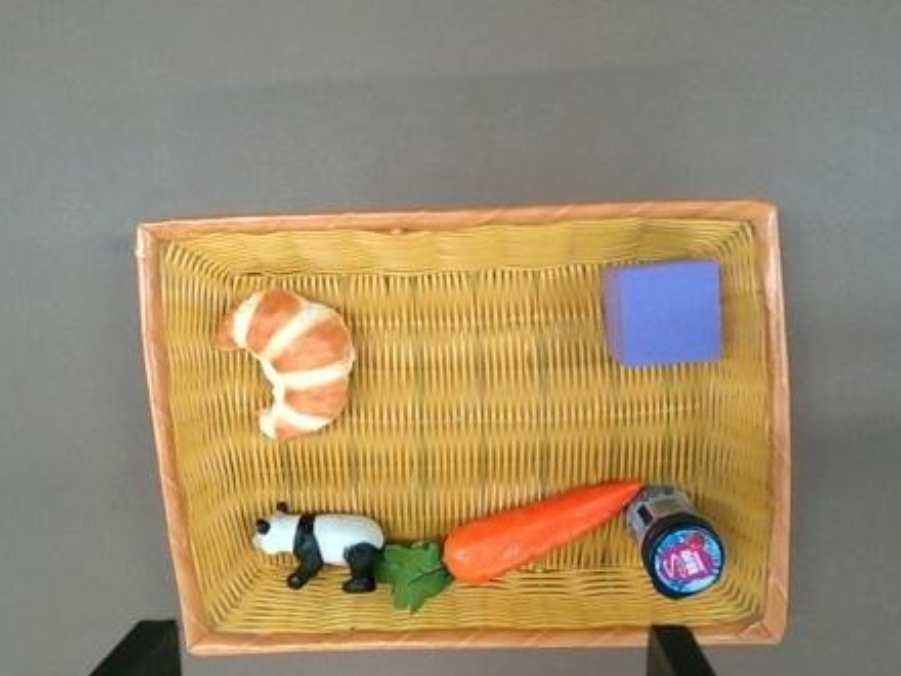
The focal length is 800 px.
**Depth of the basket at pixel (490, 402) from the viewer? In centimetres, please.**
55.8 cm

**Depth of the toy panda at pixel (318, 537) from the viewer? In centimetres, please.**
54.3 cm

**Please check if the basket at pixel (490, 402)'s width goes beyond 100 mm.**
yes

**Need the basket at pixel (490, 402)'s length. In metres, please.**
0.396 m

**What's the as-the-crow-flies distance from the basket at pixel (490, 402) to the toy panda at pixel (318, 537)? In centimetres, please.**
15.0 cm

